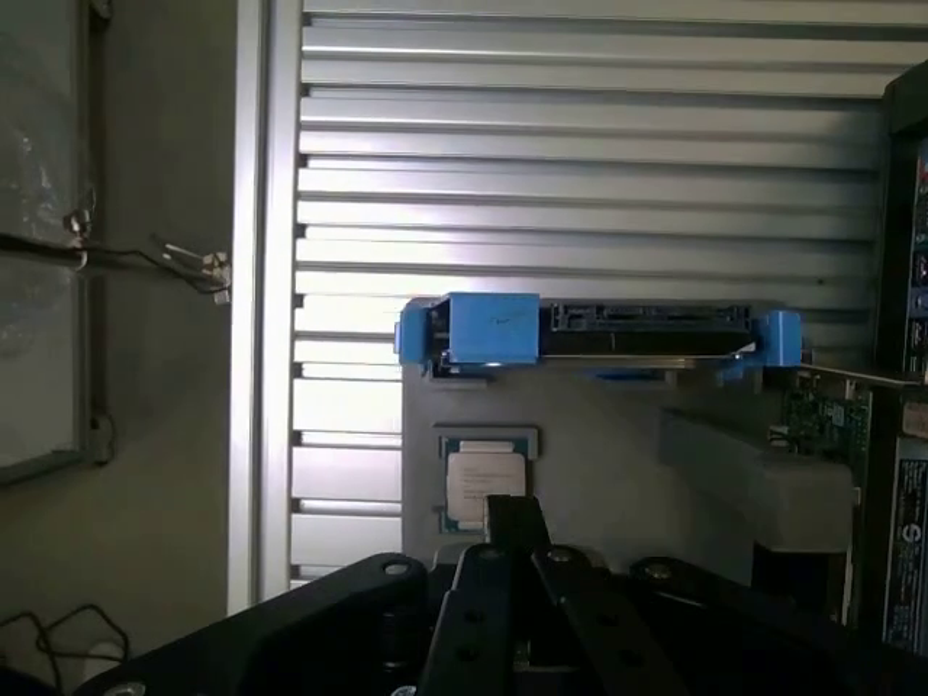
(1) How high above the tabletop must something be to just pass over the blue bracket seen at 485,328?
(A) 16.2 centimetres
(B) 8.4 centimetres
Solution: A
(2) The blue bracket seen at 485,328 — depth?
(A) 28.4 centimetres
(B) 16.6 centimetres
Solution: B
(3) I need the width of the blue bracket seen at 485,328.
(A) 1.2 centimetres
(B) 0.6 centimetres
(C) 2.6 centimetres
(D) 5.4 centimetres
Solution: C
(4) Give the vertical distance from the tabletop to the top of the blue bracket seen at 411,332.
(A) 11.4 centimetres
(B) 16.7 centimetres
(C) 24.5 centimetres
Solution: B
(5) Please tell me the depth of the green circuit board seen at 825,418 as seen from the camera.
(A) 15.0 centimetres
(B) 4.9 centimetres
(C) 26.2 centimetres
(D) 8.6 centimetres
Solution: C
